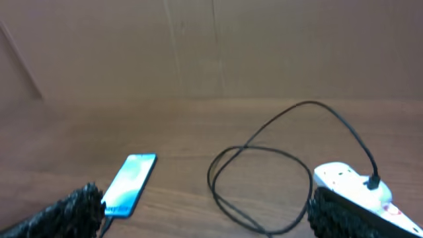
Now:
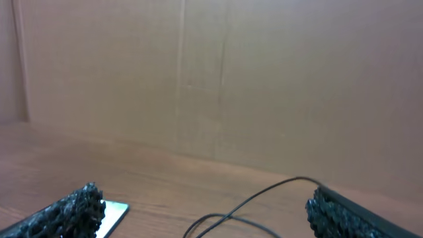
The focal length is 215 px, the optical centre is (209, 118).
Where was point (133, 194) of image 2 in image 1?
[158, 143]
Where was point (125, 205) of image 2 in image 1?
[153, 155]
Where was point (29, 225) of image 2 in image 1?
on the gripper
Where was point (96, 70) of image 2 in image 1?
[85, 33]
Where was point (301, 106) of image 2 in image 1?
[302, 26]
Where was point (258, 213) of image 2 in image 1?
[271, 138]
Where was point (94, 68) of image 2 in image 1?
[81, 31]
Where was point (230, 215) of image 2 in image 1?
[246, 145]
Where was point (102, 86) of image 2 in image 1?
[96, 49]
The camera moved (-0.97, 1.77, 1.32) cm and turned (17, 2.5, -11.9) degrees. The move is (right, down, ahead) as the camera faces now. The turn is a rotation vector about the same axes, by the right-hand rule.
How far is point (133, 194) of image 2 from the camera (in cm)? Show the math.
Match in image 1: (158, 143)
Lens distortion: small
With the camera's turn undone = (158, 143) rotated by (-17, -2.5, 11.9) degrees = (132, 199)
Disparity in y = 199 − 194 = 5 px, too small to triangulate
Depth by eye ≈ 49.0 cm
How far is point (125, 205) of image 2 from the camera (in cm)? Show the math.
Match in image 1: (153, 155)
Lens distortion: small
With the camera's turn undone = (153, 155) rotated by (-17, -2.5, 11.9) degrees = (123, 211)
Disparity in y = 211 − 205 = 6 px, too small to triangulate
Depth by eye ≈ 43.5 cm
